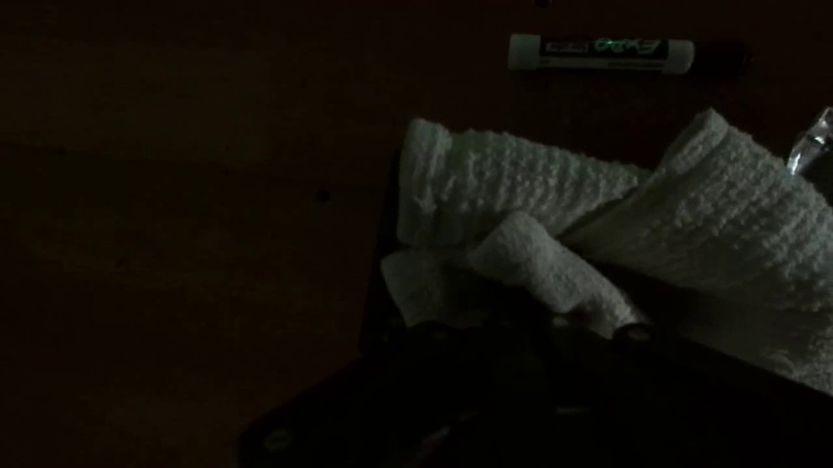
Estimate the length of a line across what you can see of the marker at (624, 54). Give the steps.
Real size ~ 12.5 cm
Edge pixels: (508, 51), (751, 58)
Size in pixels = sqrt((751 - 508)**2 + (58 - 51)**2) = 243 px
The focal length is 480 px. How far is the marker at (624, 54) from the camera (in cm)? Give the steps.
Distance from the camera = focal length * real size / size in pixels = 480 * 12.5 / 243 = 24.7 cm
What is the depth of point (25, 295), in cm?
38.8
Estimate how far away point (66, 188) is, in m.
0.355
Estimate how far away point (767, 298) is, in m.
0.147
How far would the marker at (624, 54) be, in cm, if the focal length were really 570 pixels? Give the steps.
Distance from the camera = focal length * real size / size in pixels = 570 * 12.5 / 243 = 29.3 cm
